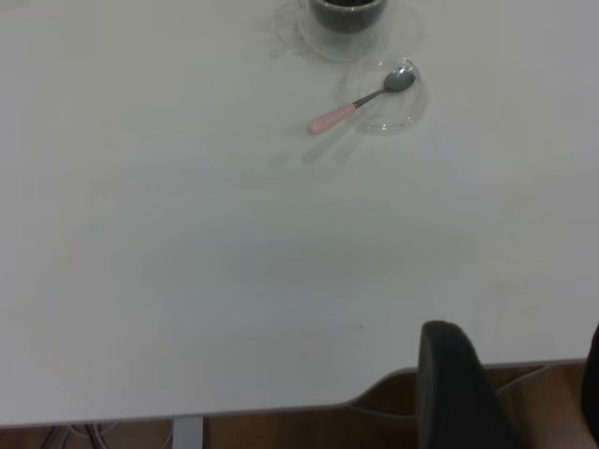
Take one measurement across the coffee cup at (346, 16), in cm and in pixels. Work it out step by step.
Actual size ≈ 6.0 cm
Edge pixels: (315, 16), (378, 16)
Apparent size = 378 − 315 = 63 px
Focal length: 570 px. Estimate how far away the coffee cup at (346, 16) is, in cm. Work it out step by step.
Distance = focal length × actual size / apparent size = 570 × 6.0 / 63 = 54.3 cm
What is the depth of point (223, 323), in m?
0.476
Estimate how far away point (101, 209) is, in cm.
52.1
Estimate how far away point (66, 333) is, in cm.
47.3
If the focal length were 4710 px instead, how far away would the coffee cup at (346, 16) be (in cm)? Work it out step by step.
Distance = focal length × actual size / apparent size = 4710 × 6.0 / 63 = 448.6 cm
